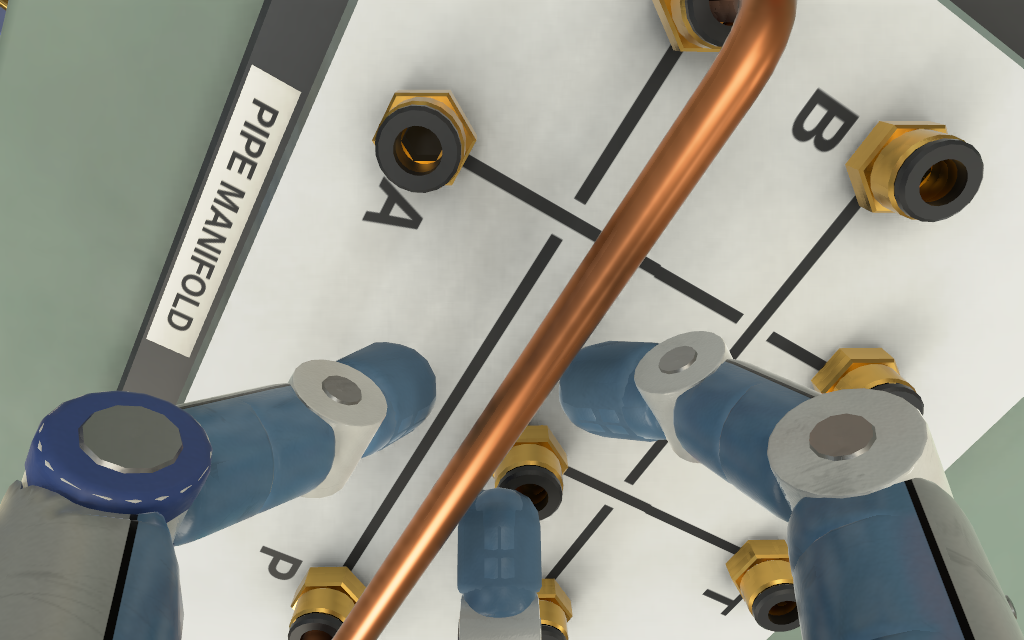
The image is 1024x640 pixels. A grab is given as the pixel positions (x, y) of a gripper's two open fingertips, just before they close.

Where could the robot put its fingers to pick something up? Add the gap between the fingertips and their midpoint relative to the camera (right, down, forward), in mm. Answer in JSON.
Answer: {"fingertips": [[843, 257], [957, 62]], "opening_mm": 43, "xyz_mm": [81, -32, 135]}

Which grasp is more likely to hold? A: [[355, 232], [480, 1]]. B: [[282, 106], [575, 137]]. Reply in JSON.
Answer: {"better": "A", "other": "blocked"}

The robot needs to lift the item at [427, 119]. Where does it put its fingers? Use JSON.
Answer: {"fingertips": [[403, 209], [461, 53]]}

